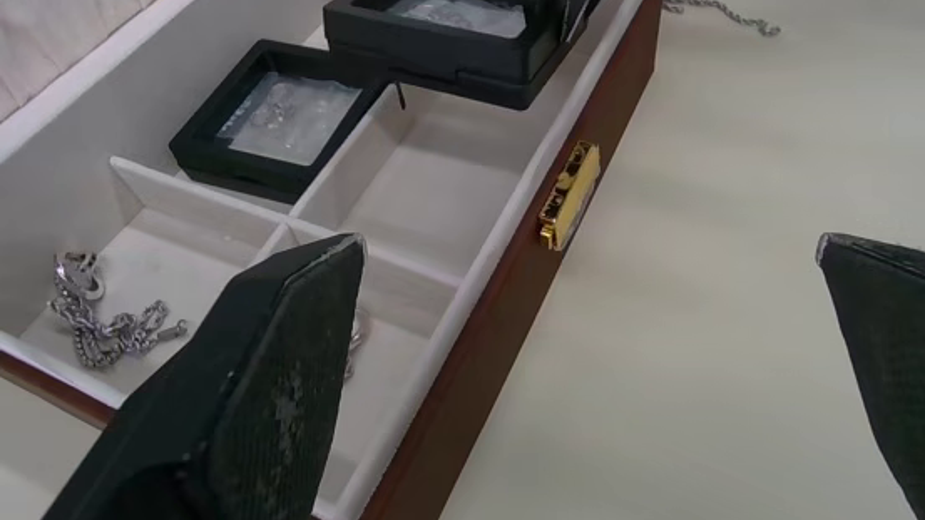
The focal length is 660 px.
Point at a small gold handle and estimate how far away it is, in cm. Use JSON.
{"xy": [562, 209], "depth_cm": 19.7}
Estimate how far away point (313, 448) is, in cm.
7.8
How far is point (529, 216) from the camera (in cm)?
19.1
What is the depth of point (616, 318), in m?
0.231
